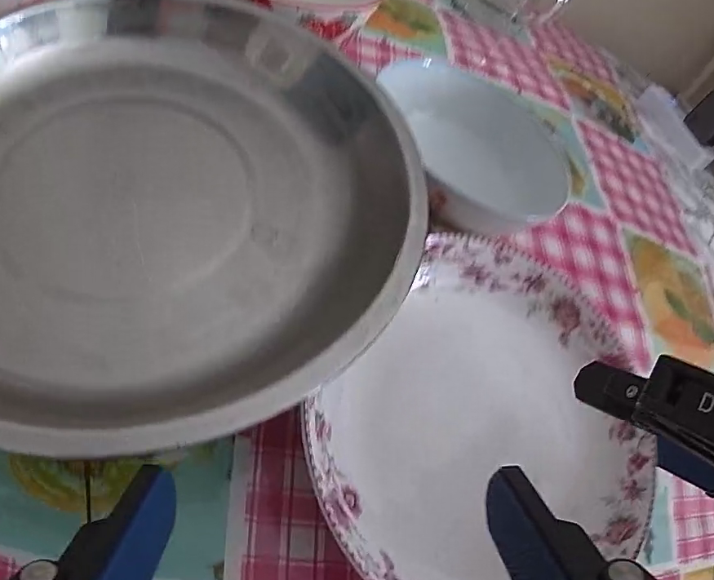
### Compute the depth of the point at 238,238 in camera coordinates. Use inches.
7.4 inches

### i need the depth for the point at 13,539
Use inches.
4.9 inches

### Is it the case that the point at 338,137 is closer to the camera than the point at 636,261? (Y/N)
Y

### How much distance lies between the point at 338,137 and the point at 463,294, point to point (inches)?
3.7 inches

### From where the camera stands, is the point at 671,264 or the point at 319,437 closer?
the point at 319,437

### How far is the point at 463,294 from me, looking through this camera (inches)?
9.5 inches

